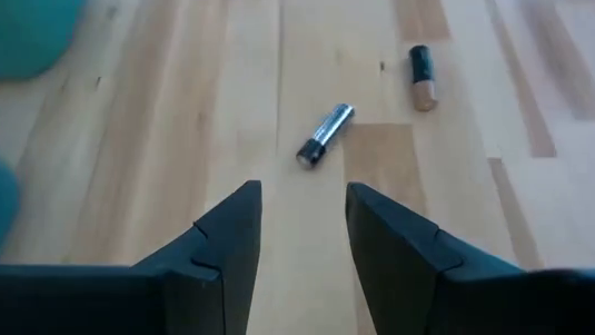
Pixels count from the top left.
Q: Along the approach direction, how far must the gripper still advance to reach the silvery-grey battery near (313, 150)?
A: 10.9 centimetres
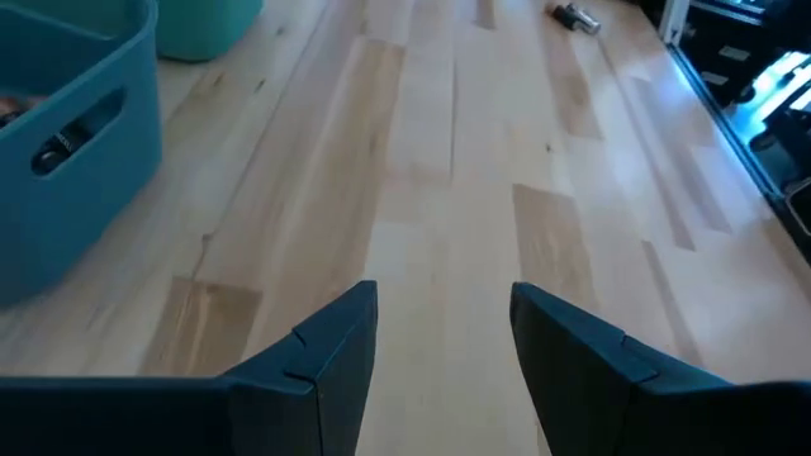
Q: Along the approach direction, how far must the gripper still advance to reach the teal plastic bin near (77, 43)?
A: 12.8 centimetres
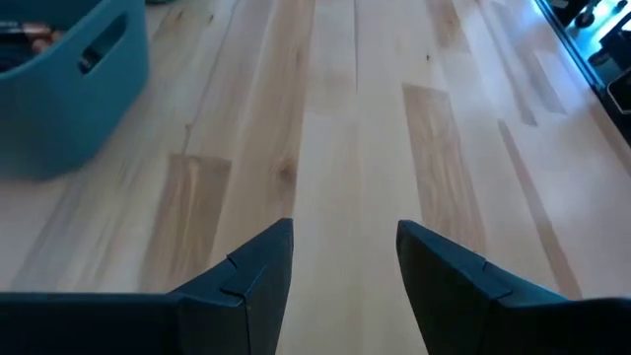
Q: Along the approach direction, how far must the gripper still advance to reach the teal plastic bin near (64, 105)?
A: 5.7 centimetres
